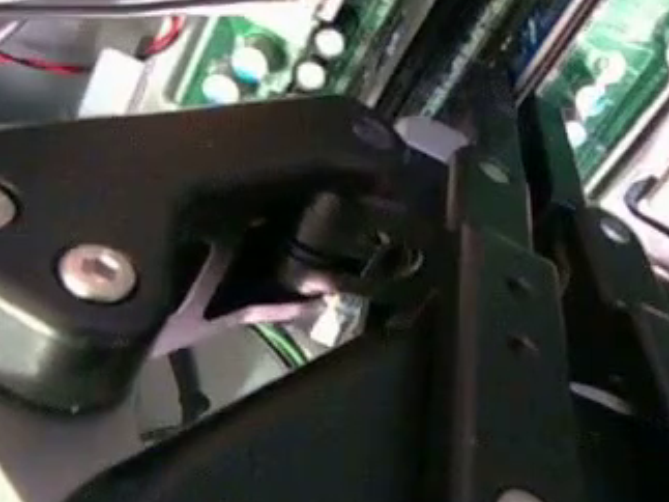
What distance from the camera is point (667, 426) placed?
0.276 feet

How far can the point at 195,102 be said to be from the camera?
198mm

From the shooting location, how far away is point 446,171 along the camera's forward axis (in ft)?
0.419

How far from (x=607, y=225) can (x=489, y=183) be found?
0.022m

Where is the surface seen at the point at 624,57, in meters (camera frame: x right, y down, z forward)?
(0.062, -0.042, 0.168)

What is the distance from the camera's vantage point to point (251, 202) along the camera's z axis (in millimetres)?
100

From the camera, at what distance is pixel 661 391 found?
8.8cm

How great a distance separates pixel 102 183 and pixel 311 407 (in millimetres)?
32

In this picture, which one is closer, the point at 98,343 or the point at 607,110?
the point at 98,343

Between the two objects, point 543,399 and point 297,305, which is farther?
point 297,305

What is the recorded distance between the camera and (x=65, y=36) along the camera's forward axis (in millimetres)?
206

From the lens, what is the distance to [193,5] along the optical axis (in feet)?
0.445

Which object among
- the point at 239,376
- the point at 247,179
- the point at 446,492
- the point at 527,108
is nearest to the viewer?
the point at 446,492

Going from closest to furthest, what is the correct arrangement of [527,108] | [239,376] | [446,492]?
[446,492]
[527,108]
[239,376]

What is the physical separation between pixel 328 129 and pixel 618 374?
50 millimetres

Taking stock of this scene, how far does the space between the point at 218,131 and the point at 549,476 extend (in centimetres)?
5.7

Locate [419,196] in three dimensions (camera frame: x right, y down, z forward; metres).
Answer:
(0.012, -0.008, 0.117)

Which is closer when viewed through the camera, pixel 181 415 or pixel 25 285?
pixel 25 285

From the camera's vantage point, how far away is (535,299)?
9.3 centimetres

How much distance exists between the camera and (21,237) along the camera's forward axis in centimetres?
7.7

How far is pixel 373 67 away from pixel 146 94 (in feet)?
0.215

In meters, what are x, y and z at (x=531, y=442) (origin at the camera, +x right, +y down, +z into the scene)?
(0.018, 0.017, 0.073)

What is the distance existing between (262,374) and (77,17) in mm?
146
